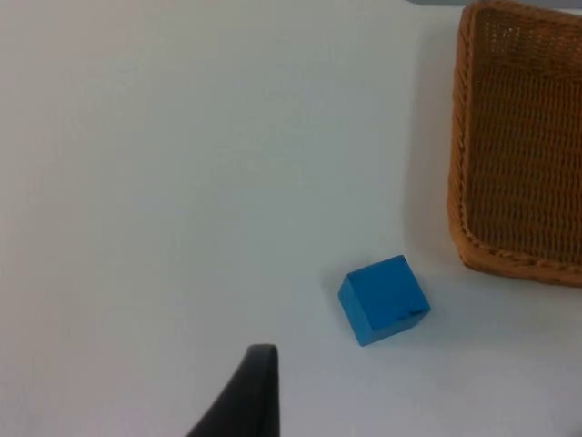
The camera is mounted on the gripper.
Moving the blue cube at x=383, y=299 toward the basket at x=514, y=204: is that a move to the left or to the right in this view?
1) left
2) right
2) right
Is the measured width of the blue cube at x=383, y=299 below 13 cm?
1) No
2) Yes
2) Yes
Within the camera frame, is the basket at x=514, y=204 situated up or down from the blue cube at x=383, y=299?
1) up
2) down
1) up
